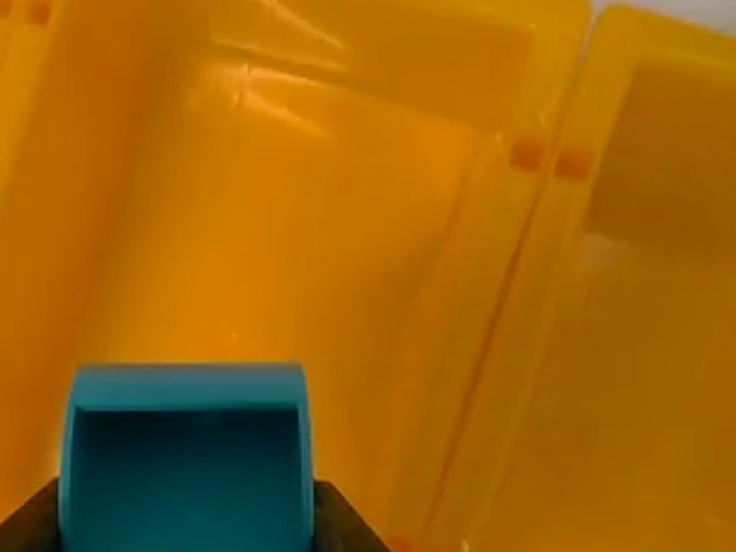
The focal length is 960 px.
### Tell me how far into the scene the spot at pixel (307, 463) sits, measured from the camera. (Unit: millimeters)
Roughly 124 millimeters.

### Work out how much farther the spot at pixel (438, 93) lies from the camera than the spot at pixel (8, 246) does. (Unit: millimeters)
Depth difference is 43 millimeters.

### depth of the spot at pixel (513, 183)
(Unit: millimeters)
Roughly 209 millimeters.

